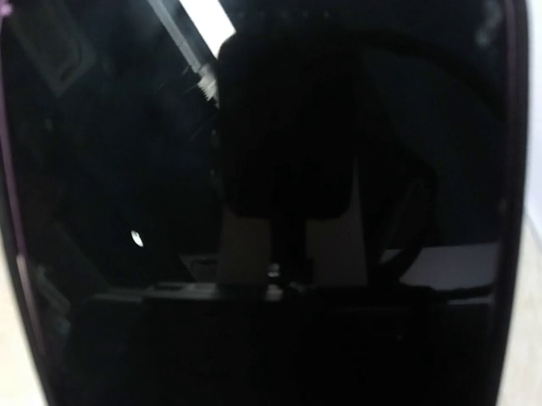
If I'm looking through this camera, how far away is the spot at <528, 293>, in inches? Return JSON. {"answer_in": 15}
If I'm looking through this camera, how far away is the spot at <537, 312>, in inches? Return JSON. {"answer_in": 15}
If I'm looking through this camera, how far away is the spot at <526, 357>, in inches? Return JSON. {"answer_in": 14}
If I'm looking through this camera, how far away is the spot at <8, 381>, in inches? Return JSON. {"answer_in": 7}
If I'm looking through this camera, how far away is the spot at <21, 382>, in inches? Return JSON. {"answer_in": 7}
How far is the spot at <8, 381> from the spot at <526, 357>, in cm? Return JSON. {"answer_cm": 40}
